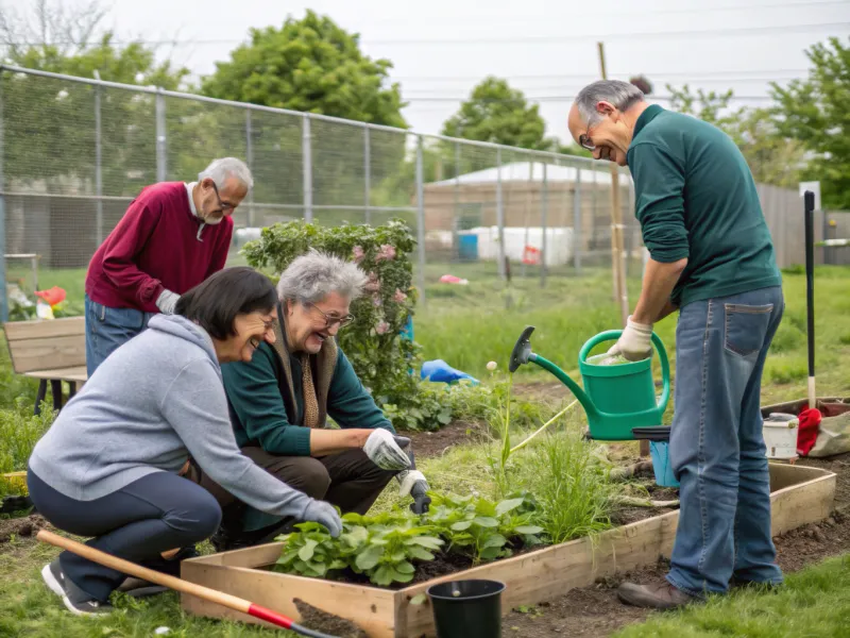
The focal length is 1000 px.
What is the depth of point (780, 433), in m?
5.133
